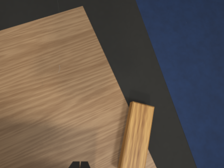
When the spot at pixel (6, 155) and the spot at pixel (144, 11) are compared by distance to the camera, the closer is the spot at pixel (6, 155).
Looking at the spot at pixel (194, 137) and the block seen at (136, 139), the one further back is the spot at pixel (194, 137).
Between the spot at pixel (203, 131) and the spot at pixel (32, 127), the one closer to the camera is the spot at pixel (32, 127).
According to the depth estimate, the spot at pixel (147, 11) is 116.3 cm from the camera.
